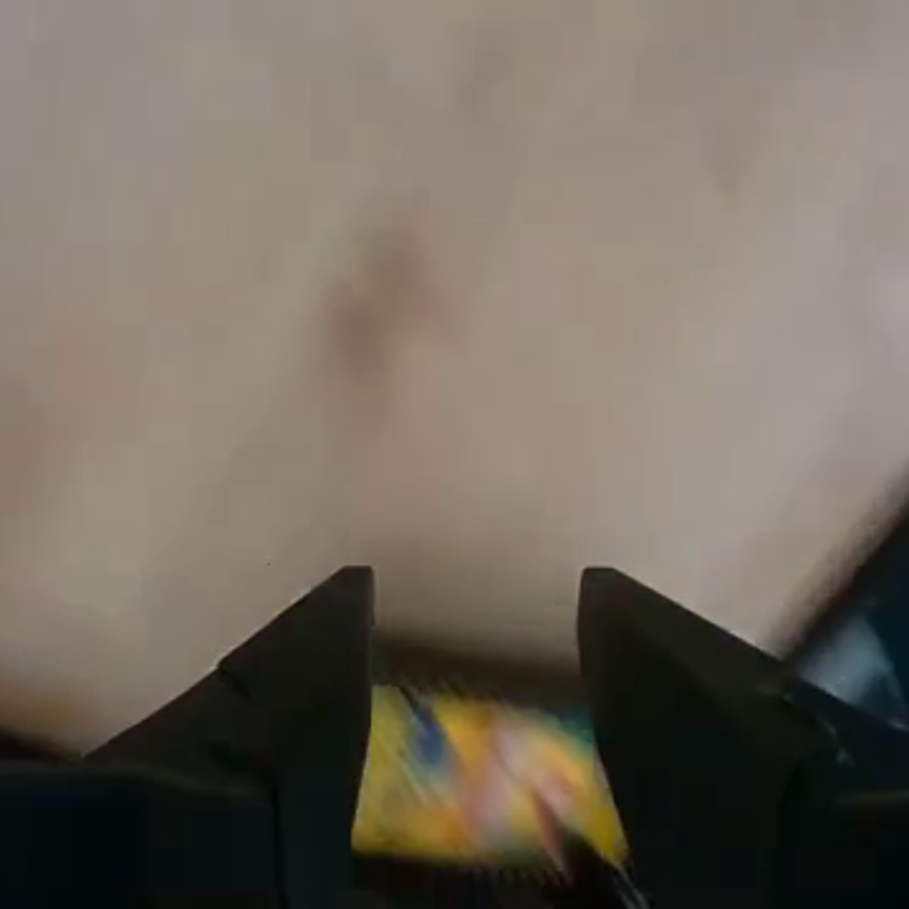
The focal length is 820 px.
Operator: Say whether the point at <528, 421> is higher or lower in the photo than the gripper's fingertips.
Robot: Higher
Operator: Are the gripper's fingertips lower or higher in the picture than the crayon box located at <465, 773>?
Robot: Higher
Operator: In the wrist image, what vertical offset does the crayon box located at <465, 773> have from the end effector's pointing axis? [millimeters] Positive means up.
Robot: -175
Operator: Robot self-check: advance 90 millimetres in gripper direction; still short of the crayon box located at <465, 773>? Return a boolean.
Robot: True
